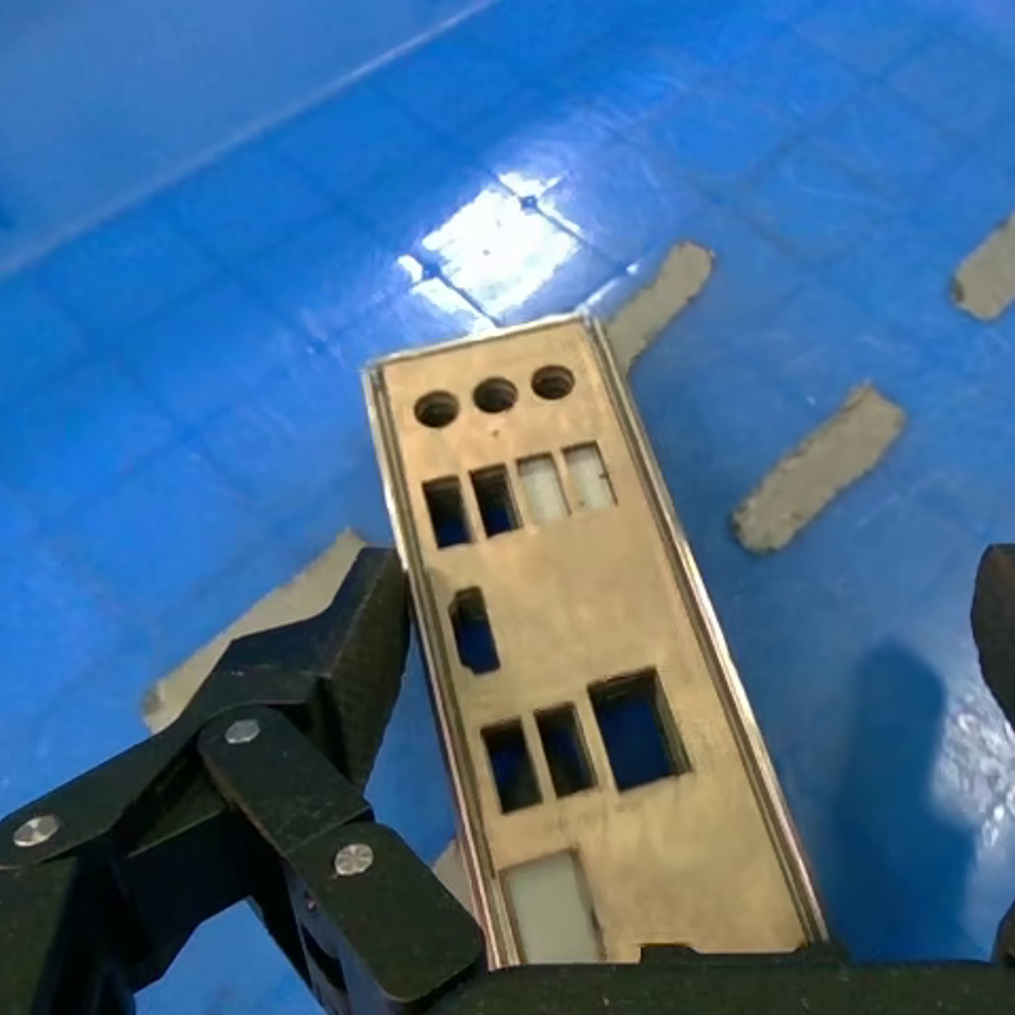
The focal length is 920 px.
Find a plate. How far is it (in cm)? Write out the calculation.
Location: (571, 635)
Edges: (432, 690), (718, 623)
Apparent size = √((718 − 432)² + (690 − 623)²) = 294 px
Real size ≈ 4.6 cm
Distance from the camera = focal length × real size / apparent size = 920 × 4.6 / 294 = 14.4 cm
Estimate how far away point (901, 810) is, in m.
0.145
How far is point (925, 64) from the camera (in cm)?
23.3
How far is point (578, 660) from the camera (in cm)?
14.3
